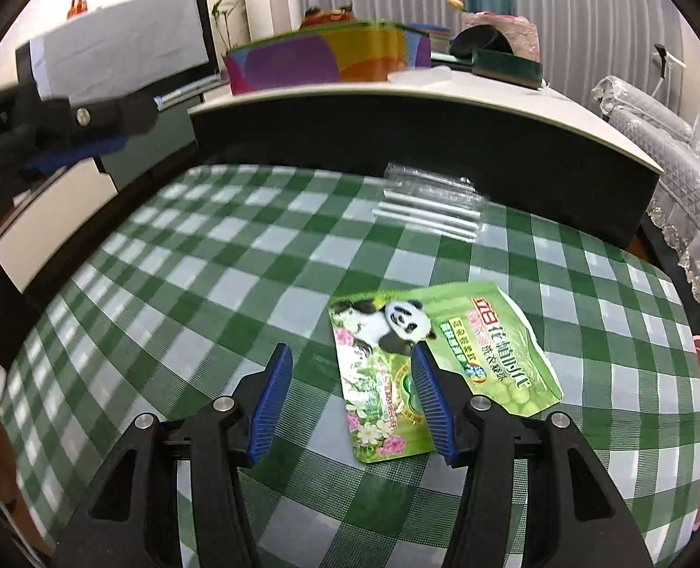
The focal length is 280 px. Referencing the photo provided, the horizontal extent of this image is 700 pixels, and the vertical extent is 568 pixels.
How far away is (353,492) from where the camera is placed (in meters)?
0.104

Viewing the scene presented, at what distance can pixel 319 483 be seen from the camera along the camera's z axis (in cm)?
10.8

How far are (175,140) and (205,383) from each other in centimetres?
133.6

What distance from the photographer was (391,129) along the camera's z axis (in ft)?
0.774

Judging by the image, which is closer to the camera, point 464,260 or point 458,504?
point 458,504

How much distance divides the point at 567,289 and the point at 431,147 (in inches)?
6.74

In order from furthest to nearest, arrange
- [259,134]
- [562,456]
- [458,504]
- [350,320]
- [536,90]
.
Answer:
[536,90]
[259,134]
[350,320]
[458,504]
[562,456]

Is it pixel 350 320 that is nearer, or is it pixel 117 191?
pixel 350 320

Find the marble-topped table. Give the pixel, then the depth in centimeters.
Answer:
(443, 103), 19.7 centimeters

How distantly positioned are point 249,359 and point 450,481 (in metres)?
0.128

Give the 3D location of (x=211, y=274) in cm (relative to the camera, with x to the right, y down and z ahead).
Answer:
(-11.1, -0.8, 20.8)

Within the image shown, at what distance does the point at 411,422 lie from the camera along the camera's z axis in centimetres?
11.5

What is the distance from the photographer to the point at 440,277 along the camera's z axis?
0.616 ft

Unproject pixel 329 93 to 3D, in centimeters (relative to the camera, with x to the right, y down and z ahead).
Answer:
(-2.0, -18.7, 23.2)

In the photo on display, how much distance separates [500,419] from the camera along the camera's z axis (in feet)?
0.219

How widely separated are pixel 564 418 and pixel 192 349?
0.197 m

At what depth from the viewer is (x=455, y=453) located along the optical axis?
0.203ft

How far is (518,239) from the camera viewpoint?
0.210 meters
